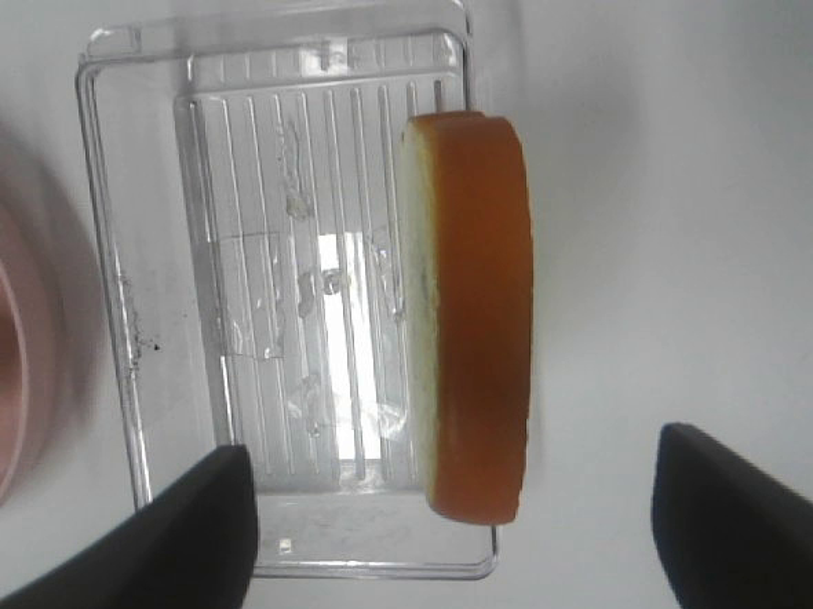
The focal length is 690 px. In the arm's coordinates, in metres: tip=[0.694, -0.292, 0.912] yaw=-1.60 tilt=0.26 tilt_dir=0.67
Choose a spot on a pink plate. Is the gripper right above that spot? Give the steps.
Pink plate: at (29, 338)
Spot straight below the gripper: (456, 444)
Gap right in the image ≈ -0.180 m
Gap up in the image ≈ -0.008 m, after correcting for the viewing angle (in raw pixels, the point is above the landing spot)
Image right, in the arm's axes = (cos(yaw), sin(yaw)) = (cos(-1.60), sin(-1.60)) = (-0.029, -1.000)
Image up, in the arm's axes = (-sin(yaw), cos(yaw)) = (1.000, -0.029)
Move = gap right · image right + gap up · image up = -0.180 · (-0.029, -1.000) + (-0.008) · (1.000, -0.029) = (-0.003, 0.180) m
Target = tip + move = (0.694, -0.292) + (-0.003, 0.180) = (0.691, -0.112) m
Distance to move = √((-0.003)² + 0.180²) = 0.180 m
Lined up (within 0.02 m)? 0.180 ≥ 0.02, so no
